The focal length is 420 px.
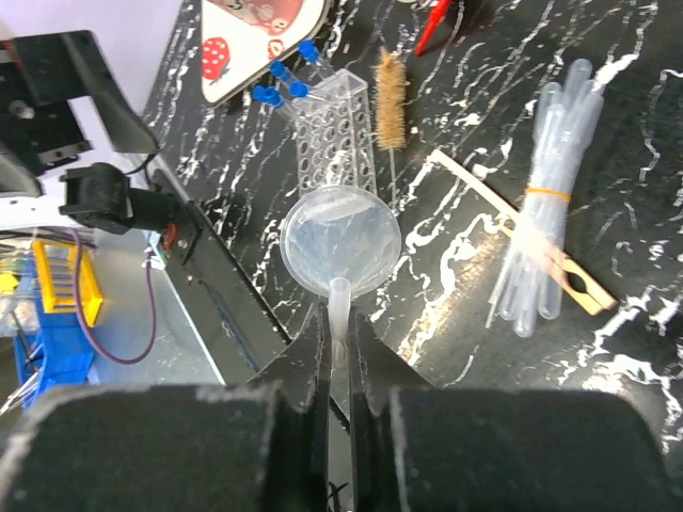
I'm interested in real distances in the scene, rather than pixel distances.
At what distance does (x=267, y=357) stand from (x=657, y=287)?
1.245 ft

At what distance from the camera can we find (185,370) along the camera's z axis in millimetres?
610

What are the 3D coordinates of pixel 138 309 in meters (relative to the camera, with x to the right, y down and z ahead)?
(-0.370, 0.088, 0.740)

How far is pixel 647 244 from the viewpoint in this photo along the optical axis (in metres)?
0.257

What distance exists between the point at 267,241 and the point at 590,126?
356 millimetres

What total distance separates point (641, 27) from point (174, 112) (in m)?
0.665

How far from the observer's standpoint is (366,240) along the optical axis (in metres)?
0.146

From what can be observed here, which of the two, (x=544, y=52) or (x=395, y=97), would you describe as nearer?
(x=544, y=52)

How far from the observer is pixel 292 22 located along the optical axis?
0.501 meters

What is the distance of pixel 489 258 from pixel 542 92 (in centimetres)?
12.2

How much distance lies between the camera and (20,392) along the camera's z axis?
87.7 centimetres

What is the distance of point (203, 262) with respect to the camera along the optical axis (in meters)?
0.599

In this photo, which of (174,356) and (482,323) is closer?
(482,323)

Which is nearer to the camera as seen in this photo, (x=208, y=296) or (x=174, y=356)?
(x=208, y=296)

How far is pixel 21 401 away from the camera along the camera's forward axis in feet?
2.909

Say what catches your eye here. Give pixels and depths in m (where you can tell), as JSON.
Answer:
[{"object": "bristle brush", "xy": [391, 107], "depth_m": 0.378}, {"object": "small clear funnel", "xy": [342, 240]}]

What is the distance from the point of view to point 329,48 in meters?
0.466

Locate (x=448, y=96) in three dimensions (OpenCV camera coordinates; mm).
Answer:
(89, -142, 360)
